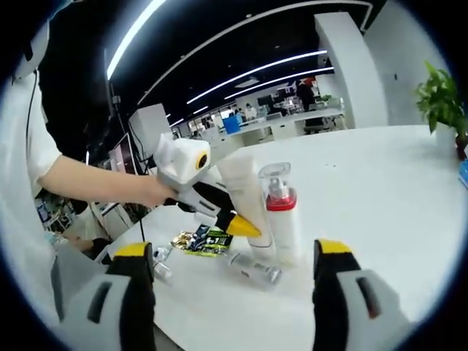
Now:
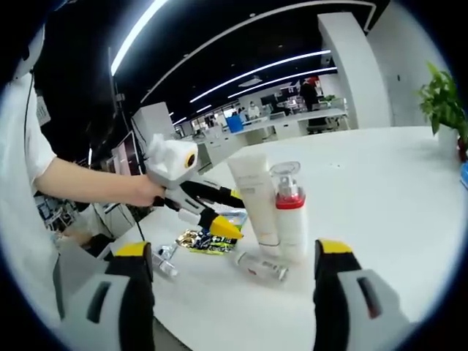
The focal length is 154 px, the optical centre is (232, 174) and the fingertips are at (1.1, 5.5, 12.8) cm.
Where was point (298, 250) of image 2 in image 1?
[291, 252]
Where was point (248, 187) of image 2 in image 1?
[236, 189]
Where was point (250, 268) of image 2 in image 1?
[243, 270]
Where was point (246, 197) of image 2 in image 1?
[235, 198]
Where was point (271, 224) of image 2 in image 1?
[262, 225]
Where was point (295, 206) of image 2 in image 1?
[286, 208]
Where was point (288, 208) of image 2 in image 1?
[279, 210]
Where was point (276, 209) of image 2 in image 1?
[267, 211]
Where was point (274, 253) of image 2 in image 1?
[266, 255]
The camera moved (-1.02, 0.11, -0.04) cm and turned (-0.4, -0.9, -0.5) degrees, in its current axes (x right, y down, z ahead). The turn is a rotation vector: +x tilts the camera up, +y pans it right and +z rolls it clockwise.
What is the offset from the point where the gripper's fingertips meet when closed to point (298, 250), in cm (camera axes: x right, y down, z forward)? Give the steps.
Same point in image 1: (291, 252)
Lens distortion: too large to triangulate
Depth ≈ 19.5 cm
Right of the camera ≈ 9.9 cm
Down from the camera ≈ 11.4 cm
Offset = (right, down, depth) - fingertips = (9.9, 11.4, 19.5) - (1.1, 5.5, 12.8) = (8.8, 5.9, 6.7) cm
Between the fingers? no
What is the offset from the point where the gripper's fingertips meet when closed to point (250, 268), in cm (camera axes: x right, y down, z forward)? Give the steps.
Same point in image 1: (243, 270)
Lens distortion: too large to triangulate
Depth ≈ 21.1 cm
Right of the camera ≈ 2.9 cm
Down from the camera ≈ 15.0 cm
Offset = (right, down, depth) - fingertips = (2.9, 15.0, 21.1) - (1.1, 5.5, 12.8) = (1.8, 9.5, 8.3) cm
Between the fingers? no
